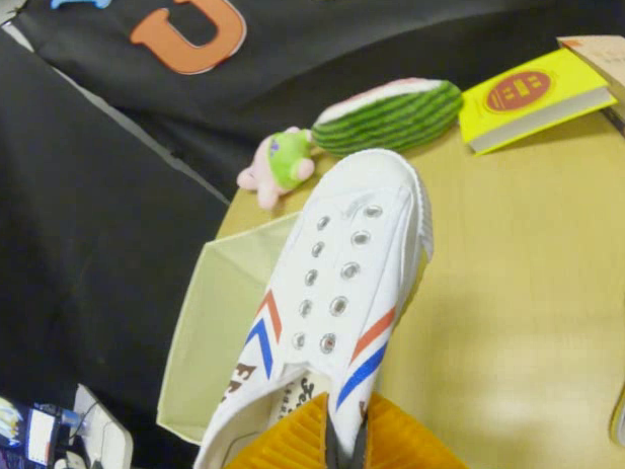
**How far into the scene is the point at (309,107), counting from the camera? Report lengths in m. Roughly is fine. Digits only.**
0.80

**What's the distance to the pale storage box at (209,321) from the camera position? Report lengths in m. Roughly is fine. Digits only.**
0.44

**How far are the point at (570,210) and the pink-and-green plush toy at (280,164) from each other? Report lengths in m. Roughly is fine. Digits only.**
0.55

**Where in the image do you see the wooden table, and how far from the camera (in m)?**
(528,301), 0.31m

